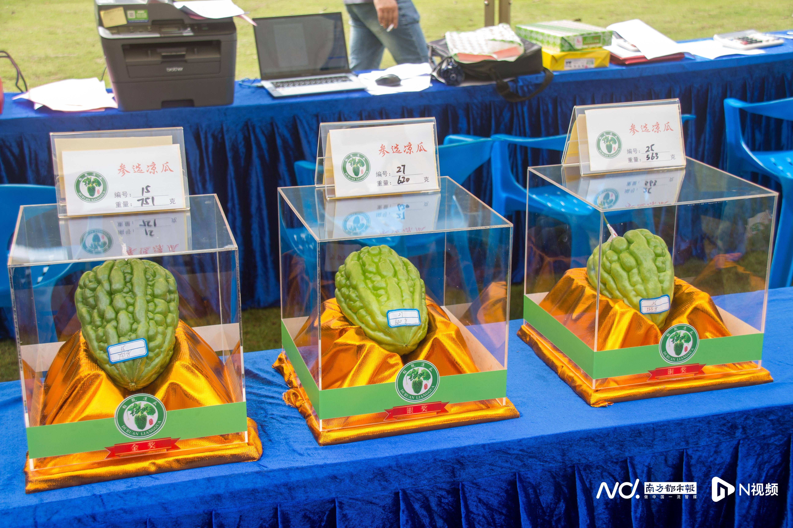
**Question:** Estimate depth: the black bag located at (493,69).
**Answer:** 2.91 m.

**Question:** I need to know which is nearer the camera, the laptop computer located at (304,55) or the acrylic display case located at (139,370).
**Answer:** The acrylic display case.

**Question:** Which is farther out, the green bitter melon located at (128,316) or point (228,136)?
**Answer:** Point (228,136).

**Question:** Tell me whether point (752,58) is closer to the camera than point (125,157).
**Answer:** No.

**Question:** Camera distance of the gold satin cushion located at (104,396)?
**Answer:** 1.31 m.

